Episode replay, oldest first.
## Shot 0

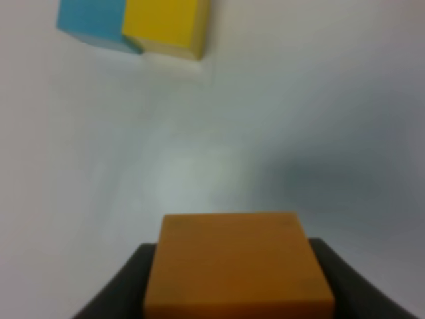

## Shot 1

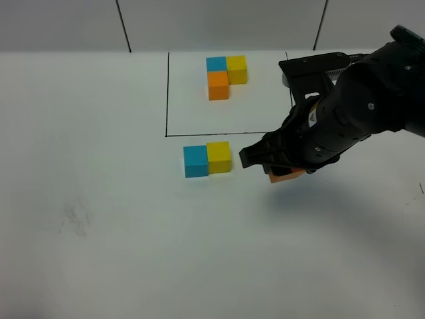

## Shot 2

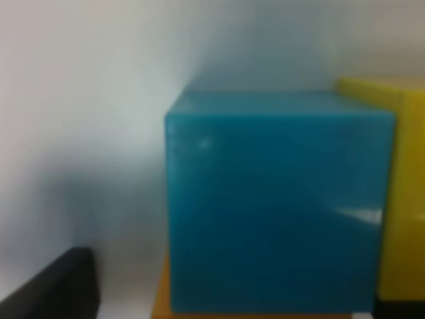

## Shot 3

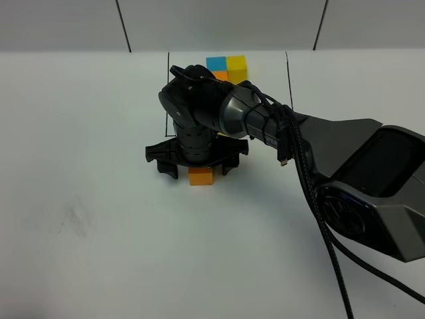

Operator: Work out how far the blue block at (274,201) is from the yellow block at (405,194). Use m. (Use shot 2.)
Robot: 0.023 meters
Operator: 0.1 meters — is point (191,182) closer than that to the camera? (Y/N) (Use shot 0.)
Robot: N
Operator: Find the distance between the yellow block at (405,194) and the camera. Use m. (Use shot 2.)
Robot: 0.072 meters
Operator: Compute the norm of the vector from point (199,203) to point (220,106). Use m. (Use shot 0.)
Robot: 0.065 meters
